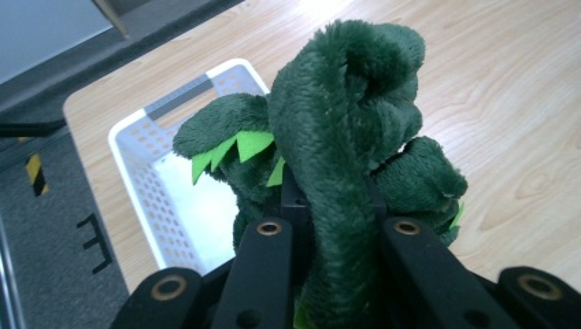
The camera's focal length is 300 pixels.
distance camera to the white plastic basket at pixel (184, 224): 14in
